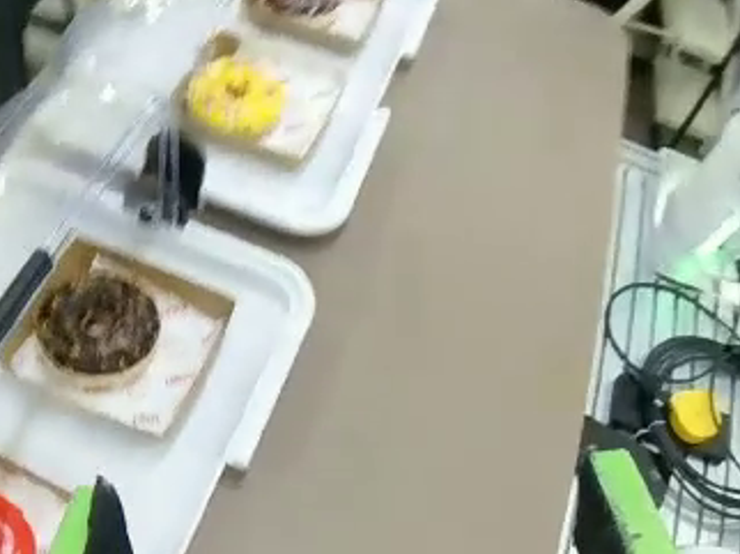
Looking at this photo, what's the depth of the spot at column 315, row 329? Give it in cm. The camera is 67.8 centimeters from the spot at column 315, row 329.
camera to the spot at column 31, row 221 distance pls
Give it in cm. Approximately 46.1 centimeters.
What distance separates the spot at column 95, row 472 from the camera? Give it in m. Roughly 0.558 meters from the viewpoint.
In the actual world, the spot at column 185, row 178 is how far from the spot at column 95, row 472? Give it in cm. Roughly 24.6 centimeters in a straight line.
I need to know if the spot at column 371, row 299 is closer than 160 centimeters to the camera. Yes.
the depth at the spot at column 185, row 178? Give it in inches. Looks like 25.9 inches.
